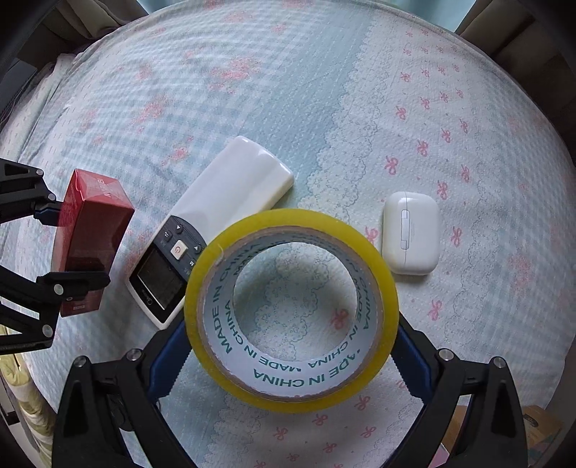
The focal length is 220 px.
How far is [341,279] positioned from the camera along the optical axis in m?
0.150

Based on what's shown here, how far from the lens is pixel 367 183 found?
15.2 cm

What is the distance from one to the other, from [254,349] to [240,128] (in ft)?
0.545

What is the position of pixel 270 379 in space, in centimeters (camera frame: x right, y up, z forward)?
(-0.9, -6.7, 9.7)

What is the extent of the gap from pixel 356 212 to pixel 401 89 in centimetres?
14.5

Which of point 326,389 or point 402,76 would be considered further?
point 402,76

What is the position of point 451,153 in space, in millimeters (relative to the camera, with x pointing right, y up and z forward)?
(147, 84, 146)

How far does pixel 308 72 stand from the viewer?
0.164 meters

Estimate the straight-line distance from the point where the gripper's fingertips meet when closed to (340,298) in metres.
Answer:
0.041

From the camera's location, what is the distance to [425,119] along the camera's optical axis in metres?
0.151

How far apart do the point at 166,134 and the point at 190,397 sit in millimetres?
248

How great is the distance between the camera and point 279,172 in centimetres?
14.3

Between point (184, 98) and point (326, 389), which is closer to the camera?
point (326, 389)

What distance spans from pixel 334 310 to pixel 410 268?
0.199ft

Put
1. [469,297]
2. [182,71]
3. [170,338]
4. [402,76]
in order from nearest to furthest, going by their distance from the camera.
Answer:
[170,338] < [469,297] < [402,76] < [182,71]

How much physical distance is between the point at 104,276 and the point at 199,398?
0.130m

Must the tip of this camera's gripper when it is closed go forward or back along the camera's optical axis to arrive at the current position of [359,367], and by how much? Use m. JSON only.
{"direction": "back", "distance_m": 0.046}

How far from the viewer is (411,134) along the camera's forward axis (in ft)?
0.495

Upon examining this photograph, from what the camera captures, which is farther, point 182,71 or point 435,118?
point 182,71

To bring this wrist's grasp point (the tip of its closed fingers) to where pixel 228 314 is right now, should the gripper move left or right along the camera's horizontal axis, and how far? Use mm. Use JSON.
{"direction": "left", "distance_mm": 34}

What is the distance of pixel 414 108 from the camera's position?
15.3cm

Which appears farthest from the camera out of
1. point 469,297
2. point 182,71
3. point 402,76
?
point 182,71

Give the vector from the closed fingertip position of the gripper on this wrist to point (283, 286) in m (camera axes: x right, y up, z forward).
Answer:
(-0.005, 0.009, 0.025)

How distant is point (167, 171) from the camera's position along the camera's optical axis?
6.56 inches

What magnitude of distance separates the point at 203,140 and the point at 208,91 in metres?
0.063

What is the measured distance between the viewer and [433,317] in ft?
0.453

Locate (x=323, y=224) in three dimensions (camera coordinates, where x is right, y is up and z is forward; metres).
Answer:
(0.014, 0.009, 0.087)
